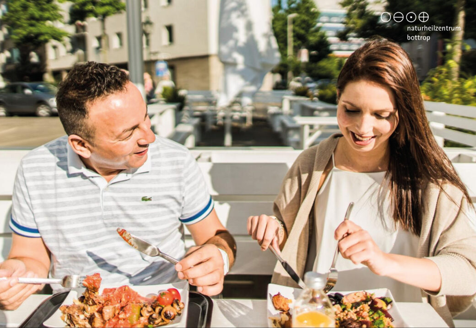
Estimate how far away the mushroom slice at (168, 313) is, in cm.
117.2
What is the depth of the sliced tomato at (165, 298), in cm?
123.3
